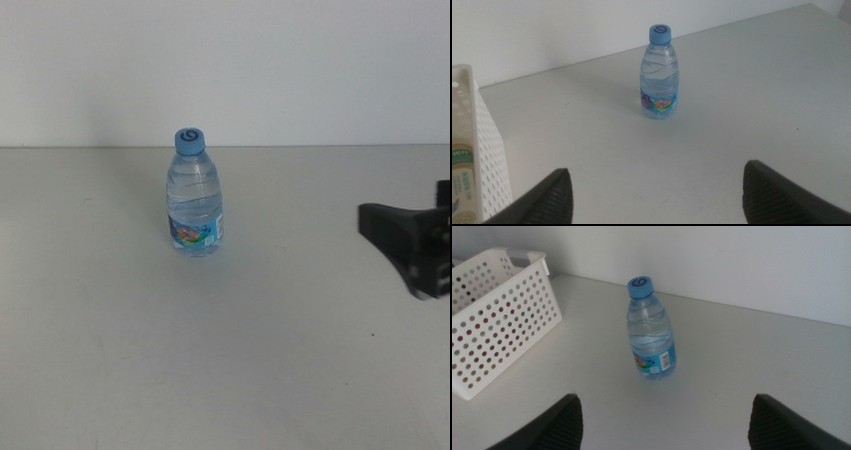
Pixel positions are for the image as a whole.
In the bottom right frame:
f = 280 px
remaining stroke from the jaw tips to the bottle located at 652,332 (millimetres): 264
